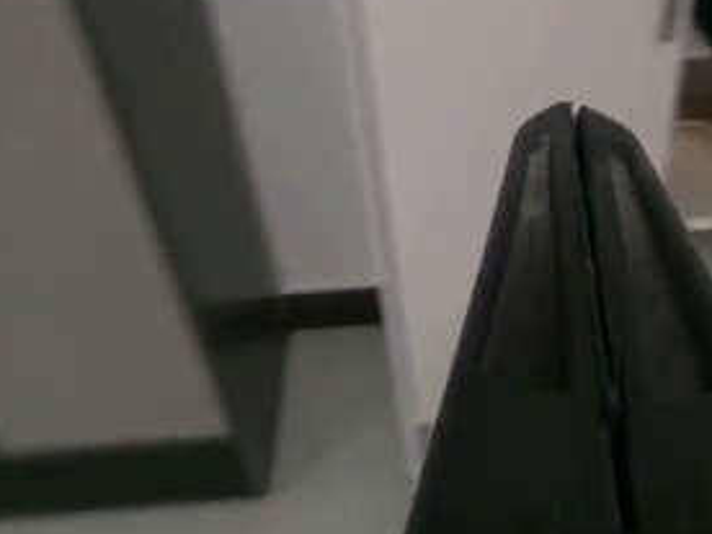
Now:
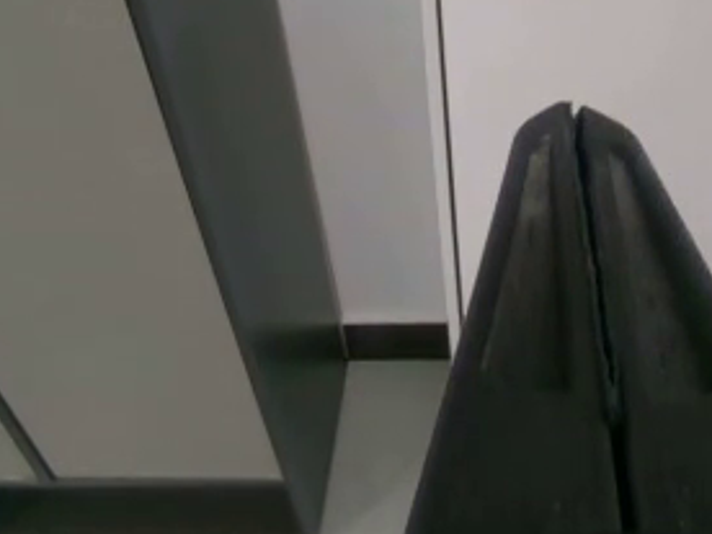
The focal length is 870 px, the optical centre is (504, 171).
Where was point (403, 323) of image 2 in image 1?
[340, 290]
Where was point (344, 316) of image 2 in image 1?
[285, 285]
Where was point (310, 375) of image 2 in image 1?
[253, 337]
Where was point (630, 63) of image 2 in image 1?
[528, 4]
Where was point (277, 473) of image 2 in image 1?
[222, 428]
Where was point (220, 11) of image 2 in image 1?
out of view
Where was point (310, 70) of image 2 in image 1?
[237, 43]
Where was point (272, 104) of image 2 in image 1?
[201, 73]
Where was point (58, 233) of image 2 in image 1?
out of view
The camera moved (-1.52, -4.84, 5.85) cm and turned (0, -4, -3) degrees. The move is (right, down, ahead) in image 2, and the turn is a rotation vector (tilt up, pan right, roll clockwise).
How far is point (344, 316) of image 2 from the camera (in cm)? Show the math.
In image 1: (285, 285)
Lens distortion: small
Without the rotation = (285, 285) rotated by (0, 4, 3) degrees = (343, 273)
Parallax in y = 273 - 316 = -43 px
Pixels from centre = 273 - 171 = 102 px
Depth = (focal length × move down - pixels from centre × move ahead) / parallax = (870 × (-4.84) - 102 × 5.85) / (-43) = (-4210.8 - 596.7) / (-43) = -4807.5 / (-43) = 111.8 cm
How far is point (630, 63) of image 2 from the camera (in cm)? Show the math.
In image 1: (528, 4)
Lens distortion: small
Without the rotation = (528, 4) rotated by (0, 4, 3) degrees = (598, 6)
Parallax in y = 6 - 63 = -57 px
Pixels from centre = 6 - 171 = -165 px
Depth = (focal length × move down - pixels from centre × move ahead) / parallax = (870 × (-4.84) - (-165) × 5.85) / (-57) = (-4210.8 - (-965.25)) / (-57) = -3245.55 / (-57) = 56.9 cm
